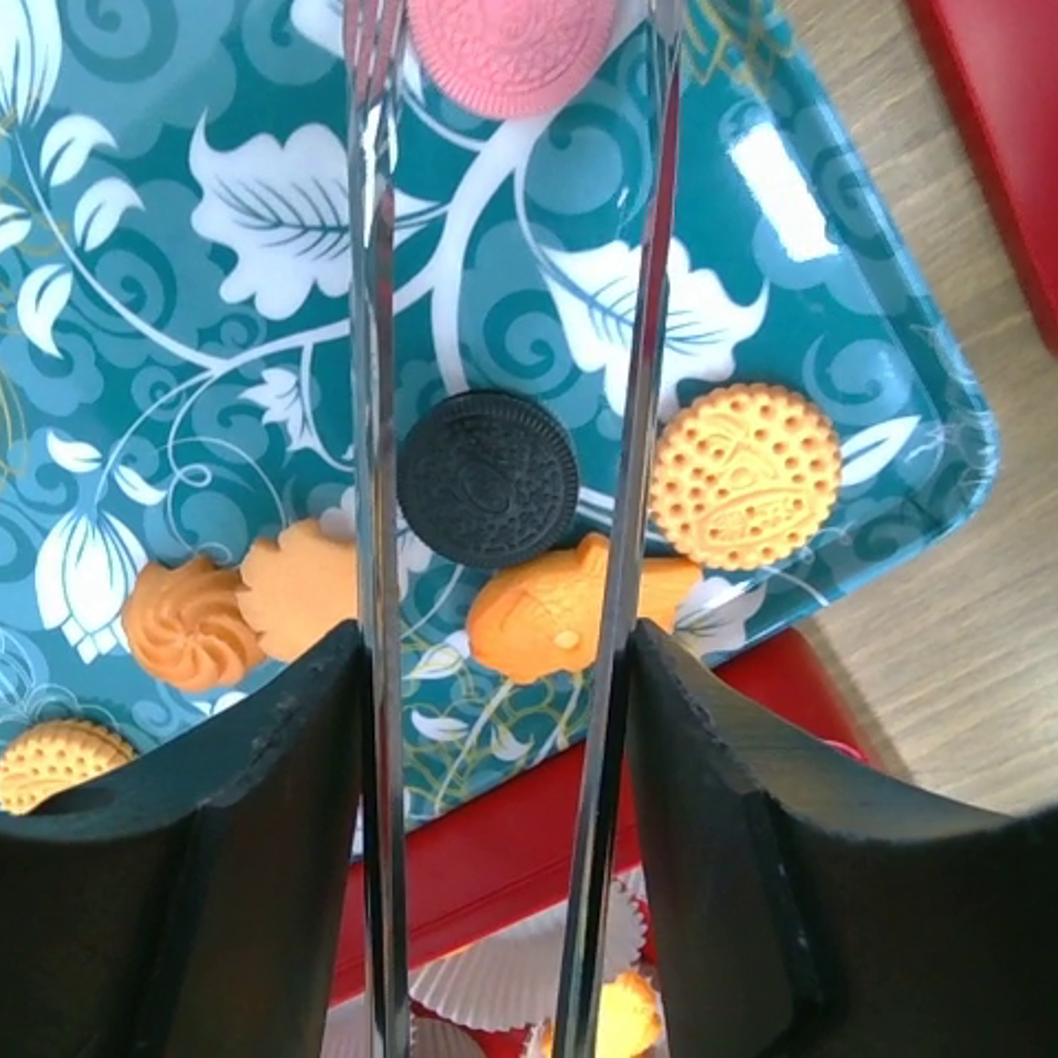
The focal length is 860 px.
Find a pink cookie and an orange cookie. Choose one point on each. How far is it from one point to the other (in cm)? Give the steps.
Pink cookie: at (505, 56), depth ≈ 18.4 cm
Orange cookie: at (746, 479), depth ≈ 21.0 cm
Offset across the image ≈ 10.7 cm
Depth offset = 21.0 - 18.4 = 2.6 cm
Distance = sqrt(offset across the image^2 + depth offset^2) = sqrt(10.7^2 + 2.6^2) = 11.0 cm
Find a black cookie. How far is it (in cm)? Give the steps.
Location: (486, 472)
Edges: (488, 391), (488, 567)
Apparent span = 567 - 391 = 176 px
Actual span ≈ 4.5 cm
Depth = focal length * actual span / apparent span = 860 * 4.5 / 176 = 22.0 cm
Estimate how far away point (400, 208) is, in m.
0.201
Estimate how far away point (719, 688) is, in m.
0.108
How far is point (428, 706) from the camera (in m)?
0.255
